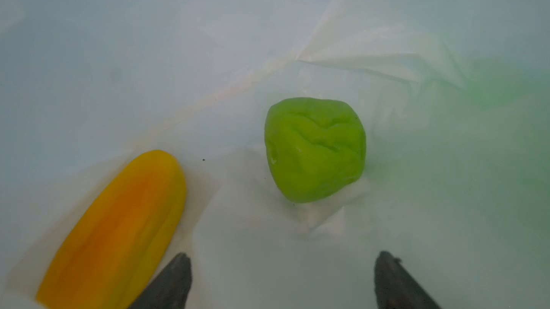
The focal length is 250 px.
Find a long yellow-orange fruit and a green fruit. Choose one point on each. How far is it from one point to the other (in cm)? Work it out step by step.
Long yellow-orange fruit: pixel (107, 258), depth ≈ 16.4 cm
Green fruit: pixel (315, 132), depth ≈ 17.2 cm
Gap across the image ≈ 15.6 cm
Depth gap = 17.2 - 16.4 = 0.8 cm
Straight-line distance = √(gap across the image² + depth gap²) = √(15.6² + 0.8²) = 15.6 cm
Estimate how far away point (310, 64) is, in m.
0.285
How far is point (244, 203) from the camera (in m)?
0.210
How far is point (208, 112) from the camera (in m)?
0.268
